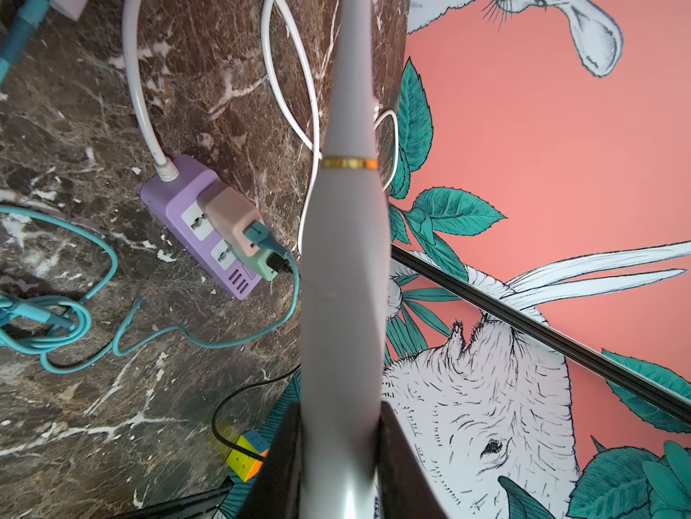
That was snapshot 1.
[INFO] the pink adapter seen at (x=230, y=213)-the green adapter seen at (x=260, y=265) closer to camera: pink adapter
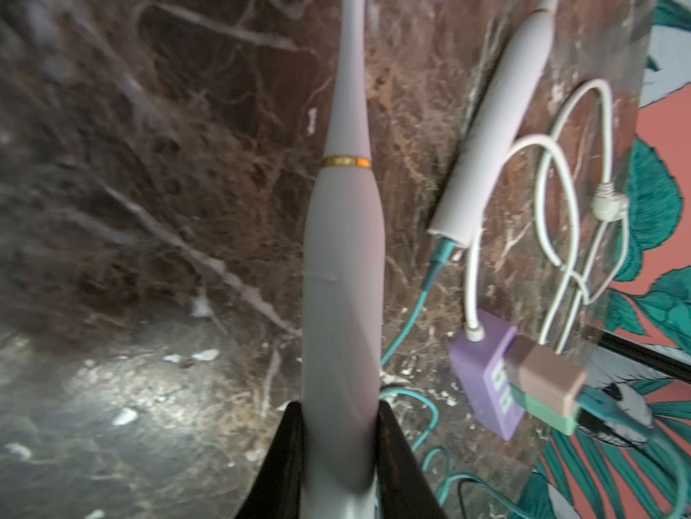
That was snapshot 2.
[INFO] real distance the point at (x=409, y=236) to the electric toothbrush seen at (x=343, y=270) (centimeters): 10
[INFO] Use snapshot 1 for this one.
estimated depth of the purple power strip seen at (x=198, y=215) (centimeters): 23
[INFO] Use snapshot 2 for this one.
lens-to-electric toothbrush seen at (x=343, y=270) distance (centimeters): 8
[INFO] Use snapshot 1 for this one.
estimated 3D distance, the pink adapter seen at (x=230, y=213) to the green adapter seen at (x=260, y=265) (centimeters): 6
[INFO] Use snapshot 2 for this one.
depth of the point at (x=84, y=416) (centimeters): 9
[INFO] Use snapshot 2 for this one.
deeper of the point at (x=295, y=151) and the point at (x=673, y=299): point at (x=673, y=299)
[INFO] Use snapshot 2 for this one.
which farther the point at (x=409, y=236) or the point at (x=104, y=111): point at (x=409, y=236)
